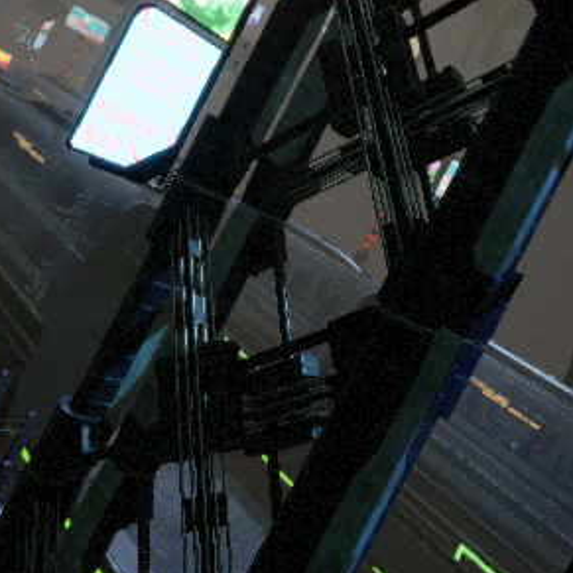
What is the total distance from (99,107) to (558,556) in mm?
11493

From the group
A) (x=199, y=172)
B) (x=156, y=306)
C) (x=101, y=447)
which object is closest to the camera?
(x=199, y=172)

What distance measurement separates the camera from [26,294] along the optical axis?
13690 millimetres

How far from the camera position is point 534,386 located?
29666 mm

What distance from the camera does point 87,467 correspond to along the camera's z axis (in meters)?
6.21

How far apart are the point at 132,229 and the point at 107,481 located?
5646 mm

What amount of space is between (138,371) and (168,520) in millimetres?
8820

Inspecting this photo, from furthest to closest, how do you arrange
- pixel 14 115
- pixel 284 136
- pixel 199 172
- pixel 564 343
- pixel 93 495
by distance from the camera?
pixel 564 343 > pixel 14 115 > pixel 93 495 > pixel 199 172 > pixel 284 136

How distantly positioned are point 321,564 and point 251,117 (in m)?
3.72

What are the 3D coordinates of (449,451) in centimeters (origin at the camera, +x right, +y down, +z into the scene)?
(397, 386, 1538)

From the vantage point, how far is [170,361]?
5.54 meters

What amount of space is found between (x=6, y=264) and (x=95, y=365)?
9.09m

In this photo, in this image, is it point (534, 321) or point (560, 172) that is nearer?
point (560, 172)

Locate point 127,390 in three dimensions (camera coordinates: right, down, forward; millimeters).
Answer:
(-1482, 940, 6422)

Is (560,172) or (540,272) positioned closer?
(560,172)

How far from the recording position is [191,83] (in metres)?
5.47

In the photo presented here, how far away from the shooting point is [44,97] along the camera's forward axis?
1127 inches

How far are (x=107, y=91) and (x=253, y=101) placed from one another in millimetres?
1313

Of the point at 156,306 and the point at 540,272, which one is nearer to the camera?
the point at 156,306

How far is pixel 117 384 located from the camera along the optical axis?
6321 mm

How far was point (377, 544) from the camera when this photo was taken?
47.3 ft

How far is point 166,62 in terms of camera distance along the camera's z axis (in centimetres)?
522

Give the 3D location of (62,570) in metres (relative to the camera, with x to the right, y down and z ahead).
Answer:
(-2.23, 2.82, 7.21)
